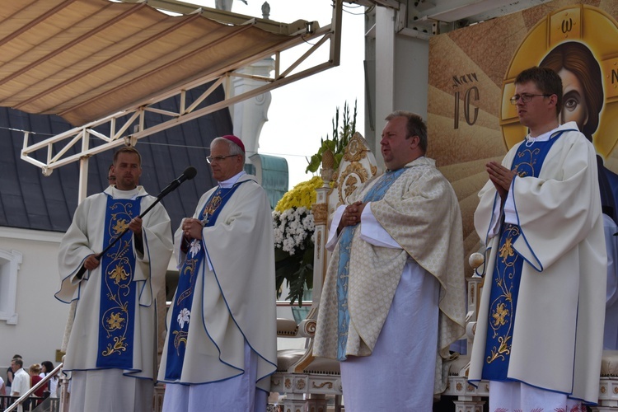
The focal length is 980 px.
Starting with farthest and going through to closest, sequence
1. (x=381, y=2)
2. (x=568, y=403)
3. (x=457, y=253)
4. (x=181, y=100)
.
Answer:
(x=181, y=100)
(x=381, y=2)
(x=457, y=253)
(x=568, y=403)

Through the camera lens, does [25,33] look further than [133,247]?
Yes

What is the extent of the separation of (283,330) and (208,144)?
56.8ft

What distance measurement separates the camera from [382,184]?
520cm

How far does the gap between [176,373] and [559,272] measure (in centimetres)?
241

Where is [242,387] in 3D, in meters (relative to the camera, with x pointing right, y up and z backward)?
(-0.37, -1.02, -5.54)

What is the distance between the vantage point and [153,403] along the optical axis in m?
6.54

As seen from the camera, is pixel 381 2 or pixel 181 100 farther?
pixel 181 100

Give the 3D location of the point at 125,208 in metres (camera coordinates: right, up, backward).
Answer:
(-1.24, -0.02, -6.68)

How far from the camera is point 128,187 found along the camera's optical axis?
22.2 feet

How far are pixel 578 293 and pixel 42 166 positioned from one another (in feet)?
33.8

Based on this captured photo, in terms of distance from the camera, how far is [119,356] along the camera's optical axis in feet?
20.6

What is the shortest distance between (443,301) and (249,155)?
17139 mm

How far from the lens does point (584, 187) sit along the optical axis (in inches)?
167

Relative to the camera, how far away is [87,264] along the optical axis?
639 centimetres

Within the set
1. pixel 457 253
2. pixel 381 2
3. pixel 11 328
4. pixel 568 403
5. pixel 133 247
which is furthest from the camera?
pixel 11 328

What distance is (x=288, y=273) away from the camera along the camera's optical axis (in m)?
7.05

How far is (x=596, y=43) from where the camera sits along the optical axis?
21.1 feet

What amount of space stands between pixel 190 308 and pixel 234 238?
477 mm

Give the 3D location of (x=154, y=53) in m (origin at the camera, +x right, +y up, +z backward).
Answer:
(-1.41, 1.39, -8.96)

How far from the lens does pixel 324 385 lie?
18.6ft

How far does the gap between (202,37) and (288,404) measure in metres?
3.96

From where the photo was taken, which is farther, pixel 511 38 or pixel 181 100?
pixel 181 100
